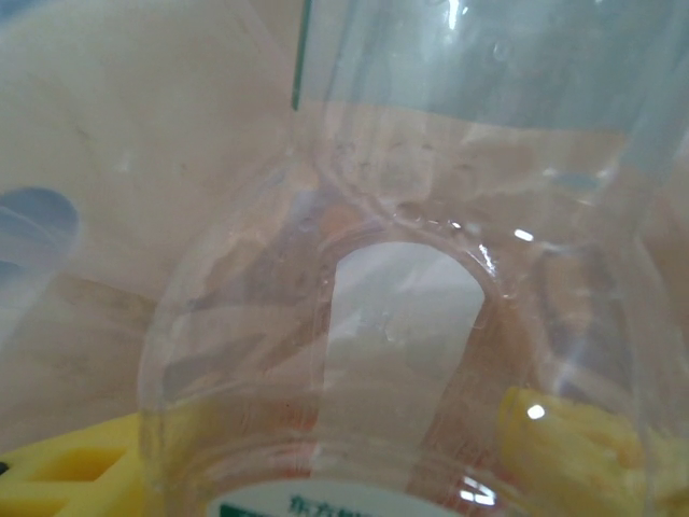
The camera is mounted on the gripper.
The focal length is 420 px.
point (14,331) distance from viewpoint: 12 cm
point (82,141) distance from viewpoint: 12 cm
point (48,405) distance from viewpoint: 13 cm
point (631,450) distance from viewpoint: 7 cm
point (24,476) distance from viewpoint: 6 cm
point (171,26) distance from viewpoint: 14 cm
